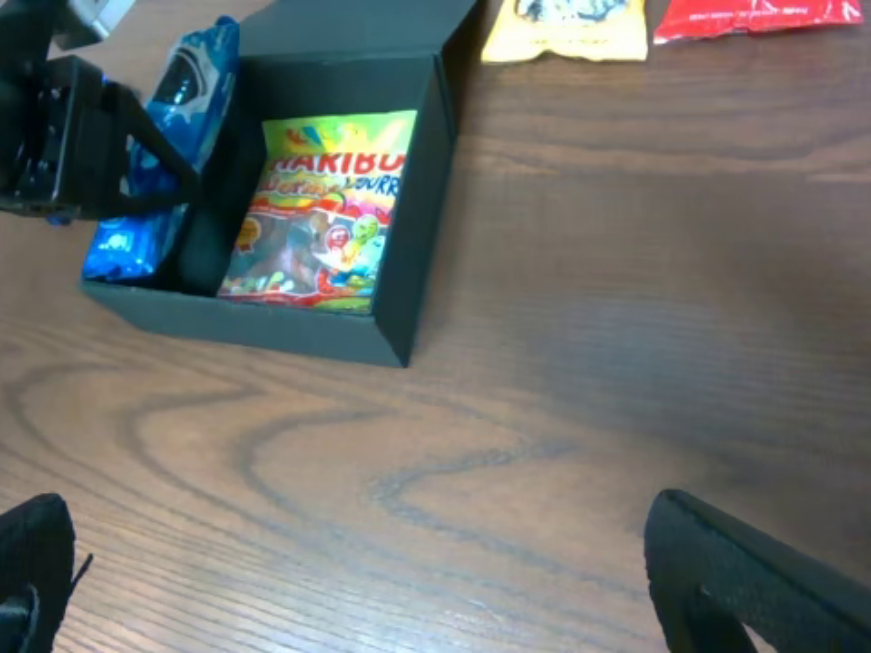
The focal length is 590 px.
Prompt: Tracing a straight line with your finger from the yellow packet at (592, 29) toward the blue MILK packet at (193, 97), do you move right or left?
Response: left

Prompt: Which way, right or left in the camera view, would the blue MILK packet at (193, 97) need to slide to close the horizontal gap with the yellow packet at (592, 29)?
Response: right

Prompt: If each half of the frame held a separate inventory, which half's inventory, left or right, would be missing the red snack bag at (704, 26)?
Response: left

